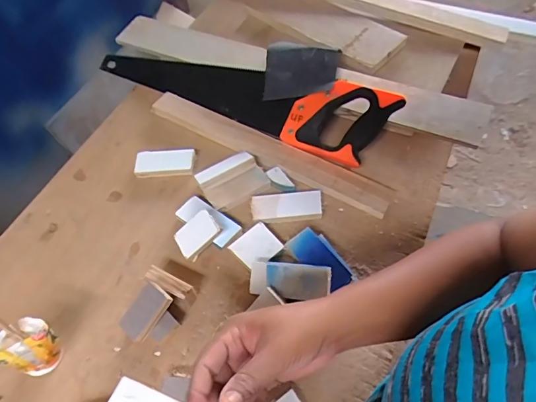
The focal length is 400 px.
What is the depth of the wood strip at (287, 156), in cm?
60.4
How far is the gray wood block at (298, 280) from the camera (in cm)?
46.0
